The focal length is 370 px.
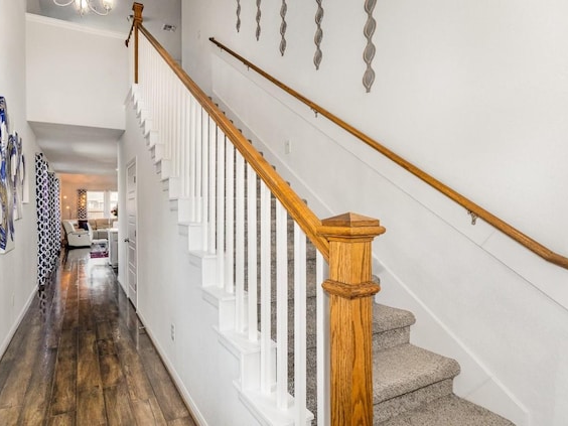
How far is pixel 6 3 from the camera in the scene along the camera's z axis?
341cm

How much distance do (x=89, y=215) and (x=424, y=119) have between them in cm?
1671

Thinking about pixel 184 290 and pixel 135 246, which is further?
pixel 135 246

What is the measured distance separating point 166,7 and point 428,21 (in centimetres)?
588

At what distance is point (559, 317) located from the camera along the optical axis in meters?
1.46

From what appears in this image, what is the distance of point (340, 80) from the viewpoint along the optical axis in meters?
2.61

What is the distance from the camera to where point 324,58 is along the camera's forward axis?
2756 millimetres

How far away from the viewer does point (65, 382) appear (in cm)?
267

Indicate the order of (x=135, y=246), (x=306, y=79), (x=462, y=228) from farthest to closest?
1. (x=135, y=246)
2. (x=306, y=79)
3. (x=462, y=228)

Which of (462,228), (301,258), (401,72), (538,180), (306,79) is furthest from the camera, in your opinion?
(306,79)

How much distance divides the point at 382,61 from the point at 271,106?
134 centimetres

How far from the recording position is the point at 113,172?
1168 cm

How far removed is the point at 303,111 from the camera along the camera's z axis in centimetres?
298

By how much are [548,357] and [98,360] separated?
3.09 metres

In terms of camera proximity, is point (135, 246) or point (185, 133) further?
point (135, 246)

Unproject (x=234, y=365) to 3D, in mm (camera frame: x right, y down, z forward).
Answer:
(-223, 683, 1668)

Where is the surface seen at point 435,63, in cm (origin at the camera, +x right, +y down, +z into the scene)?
(82, -81, 198)

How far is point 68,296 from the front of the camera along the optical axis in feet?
17.1

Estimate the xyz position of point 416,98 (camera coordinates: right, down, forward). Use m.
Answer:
(0.76, -0.66, 2.09)

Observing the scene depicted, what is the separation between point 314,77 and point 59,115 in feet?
11.3

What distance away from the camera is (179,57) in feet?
25.2

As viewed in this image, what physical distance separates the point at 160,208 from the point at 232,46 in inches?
87.3

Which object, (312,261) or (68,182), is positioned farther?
(68,182)
